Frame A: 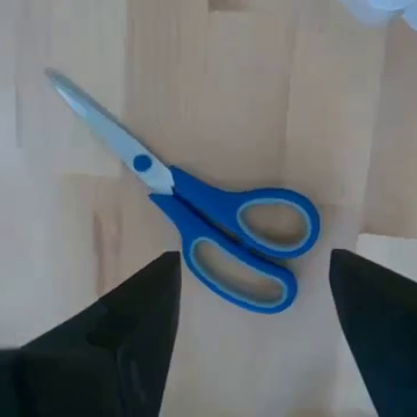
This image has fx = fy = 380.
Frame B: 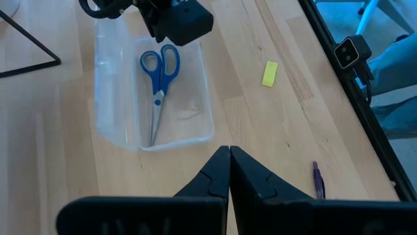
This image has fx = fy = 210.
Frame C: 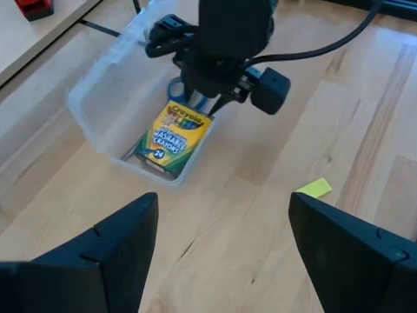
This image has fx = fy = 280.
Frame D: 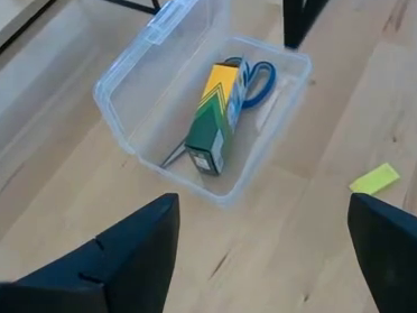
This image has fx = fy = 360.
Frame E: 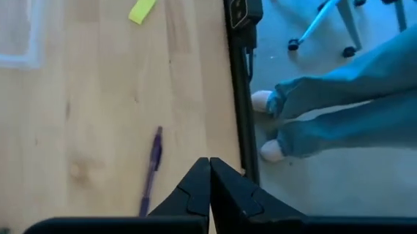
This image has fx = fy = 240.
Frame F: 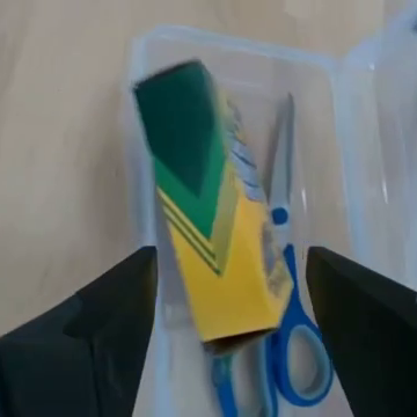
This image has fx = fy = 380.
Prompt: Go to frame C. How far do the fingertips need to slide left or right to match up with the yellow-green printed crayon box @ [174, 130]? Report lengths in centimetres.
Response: left: 4.3 cm

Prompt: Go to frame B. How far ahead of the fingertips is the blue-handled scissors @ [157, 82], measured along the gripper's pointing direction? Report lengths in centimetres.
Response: around 30.0 cm

